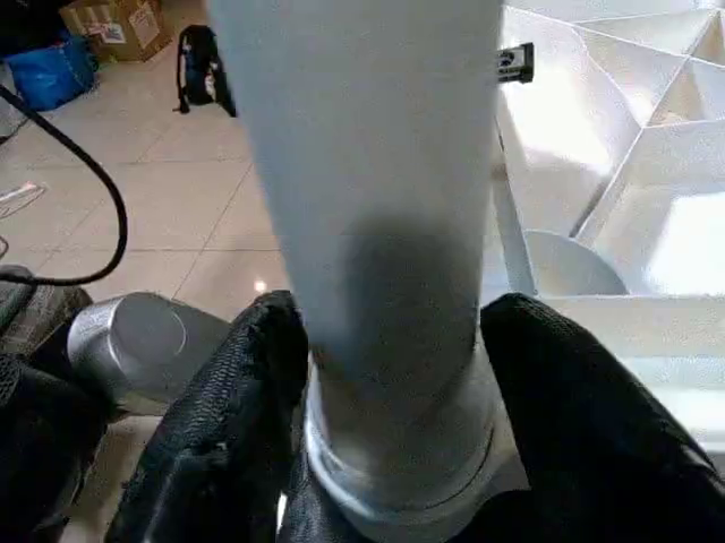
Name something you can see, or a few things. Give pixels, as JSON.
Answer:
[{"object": "cardboard box", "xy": [108, 24]}]

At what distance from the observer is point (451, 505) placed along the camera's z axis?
9.8 centimetres

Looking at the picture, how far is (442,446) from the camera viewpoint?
9.4 centimetres
